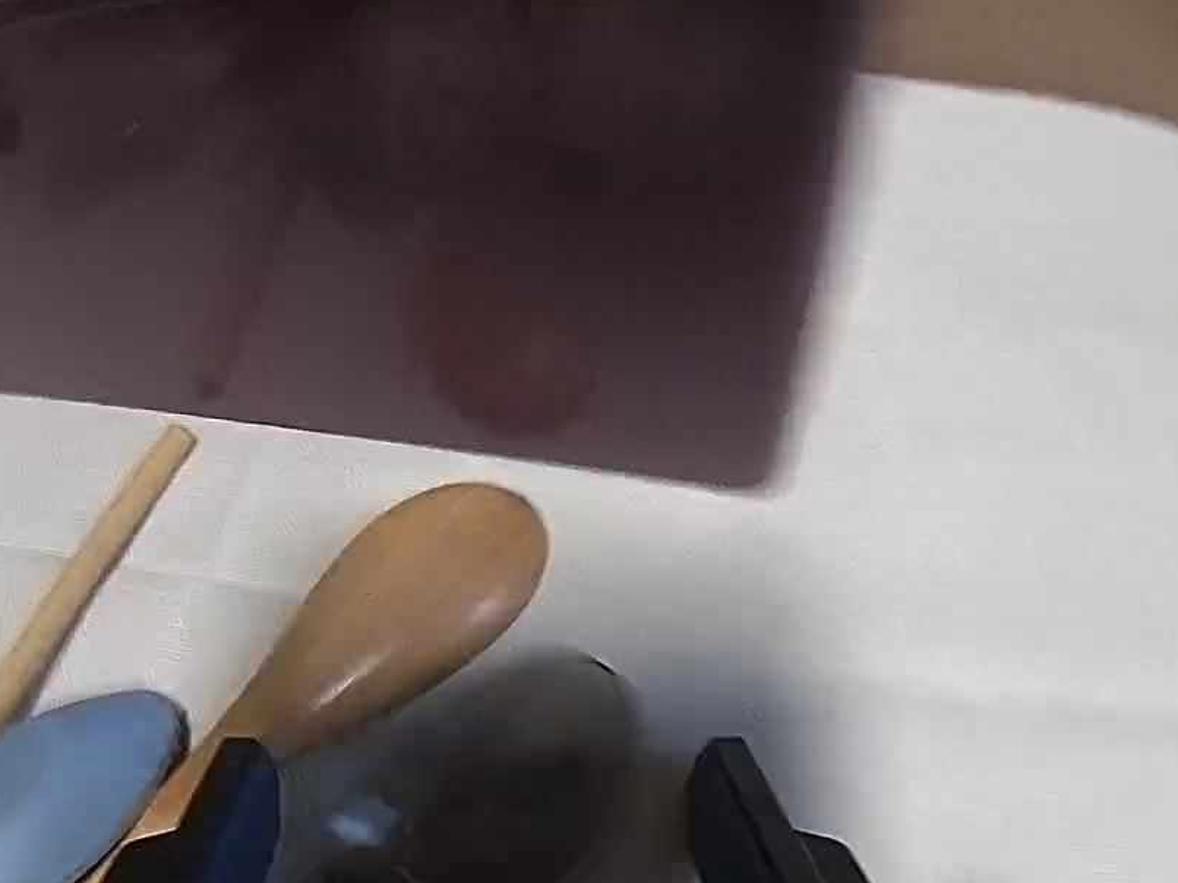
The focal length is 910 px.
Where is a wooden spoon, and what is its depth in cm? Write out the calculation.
Position in the image: (439, 574)
Endpoints: (158, 787), (531, 507)
Span in the image = sqrt((531 - 158)**2 + (787 - 507)**2) = 466 px
Real span ~ 7.9 cm
Depth = focal length * real span / span in the image = 910 * 7.9 / 466 = 15.4 cm
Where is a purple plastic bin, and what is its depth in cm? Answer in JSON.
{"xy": [391, 98], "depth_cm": 10.4}
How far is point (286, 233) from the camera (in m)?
0.131
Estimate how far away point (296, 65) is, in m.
0.102
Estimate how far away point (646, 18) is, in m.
0.084
